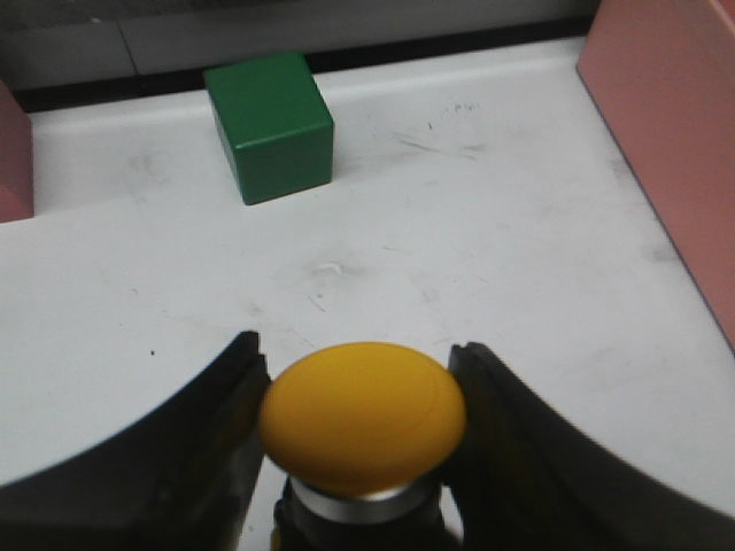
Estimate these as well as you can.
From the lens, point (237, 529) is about 0.098 metres away.
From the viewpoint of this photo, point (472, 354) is 0.110 metres away.
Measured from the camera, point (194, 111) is 0.314 metres away.
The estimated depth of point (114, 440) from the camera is 0.077 metres.
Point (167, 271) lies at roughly 0.274 metres from the camera.
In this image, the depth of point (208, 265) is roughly 0.277 metres.
